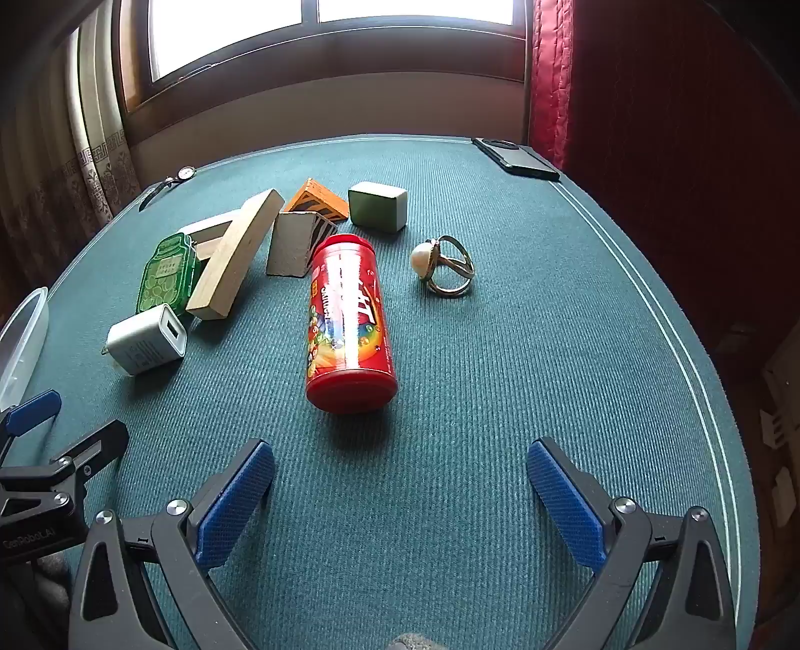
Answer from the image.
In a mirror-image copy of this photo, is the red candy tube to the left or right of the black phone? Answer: right
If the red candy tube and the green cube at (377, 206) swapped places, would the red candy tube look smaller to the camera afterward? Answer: yes
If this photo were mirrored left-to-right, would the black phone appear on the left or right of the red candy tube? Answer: left
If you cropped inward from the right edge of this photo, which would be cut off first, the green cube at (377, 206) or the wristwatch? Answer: the green cube
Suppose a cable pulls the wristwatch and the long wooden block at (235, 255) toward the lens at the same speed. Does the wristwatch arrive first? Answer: no
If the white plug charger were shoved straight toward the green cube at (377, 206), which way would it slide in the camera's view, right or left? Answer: right
